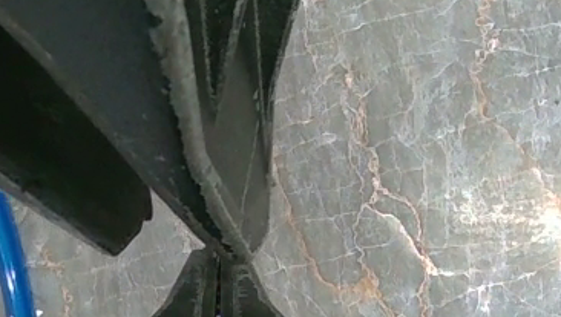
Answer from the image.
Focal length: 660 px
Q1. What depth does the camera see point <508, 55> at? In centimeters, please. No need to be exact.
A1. Maybe 26 centimeters.

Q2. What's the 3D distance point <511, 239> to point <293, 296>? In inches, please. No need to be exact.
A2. Estimated: 4 inches.

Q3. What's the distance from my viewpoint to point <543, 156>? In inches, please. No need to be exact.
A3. The camera is 10 inches from point <543, 156>.

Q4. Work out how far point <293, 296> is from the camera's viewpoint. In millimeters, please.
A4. The camera is 286 millimeters from point <293, 296>.

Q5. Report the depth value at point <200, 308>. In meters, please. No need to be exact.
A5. Close to 0.10 meters.

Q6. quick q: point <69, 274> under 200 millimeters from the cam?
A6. No

